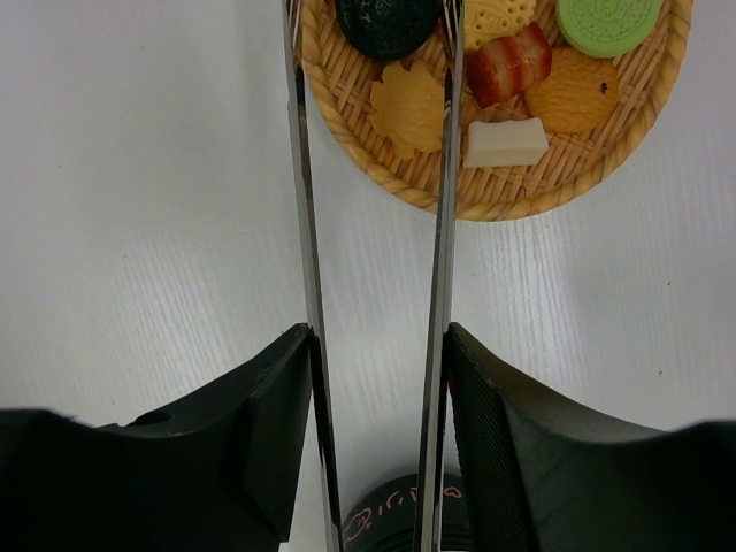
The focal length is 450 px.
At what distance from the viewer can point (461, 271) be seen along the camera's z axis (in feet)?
0.817

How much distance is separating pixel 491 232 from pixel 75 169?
0.734ft

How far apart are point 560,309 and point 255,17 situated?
22.3 centimetres

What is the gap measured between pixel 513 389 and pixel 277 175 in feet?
0.597

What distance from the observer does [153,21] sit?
0.720 feet

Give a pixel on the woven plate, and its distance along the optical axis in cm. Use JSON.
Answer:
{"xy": [645, 127], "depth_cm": 21.2}

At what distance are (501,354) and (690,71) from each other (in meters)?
0.178

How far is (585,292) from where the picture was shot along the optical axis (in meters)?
0.253

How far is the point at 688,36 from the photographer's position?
0.669ft

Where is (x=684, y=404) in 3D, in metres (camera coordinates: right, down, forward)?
(0.188, 0.077, 0.269)

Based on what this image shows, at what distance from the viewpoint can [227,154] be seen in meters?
0.233

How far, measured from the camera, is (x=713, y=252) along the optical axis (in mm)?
249

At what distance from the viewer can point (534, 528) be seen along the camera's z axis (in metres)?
0.068

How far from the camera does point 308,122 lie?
23.1 centimetres

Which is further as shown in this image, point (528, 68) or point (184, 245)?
point (184, 245)

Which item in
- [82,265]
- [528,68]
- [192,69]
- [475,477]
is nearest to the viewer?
[475,477]

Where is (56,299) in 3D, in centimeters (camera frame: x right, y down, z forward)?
(-17.7, 1.3, 24.8)

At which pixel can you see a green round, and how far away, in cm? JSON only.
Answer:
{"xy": [607, 21], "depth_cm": 20.0}

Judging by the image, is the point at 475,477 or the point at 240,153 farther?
the point at 240,153
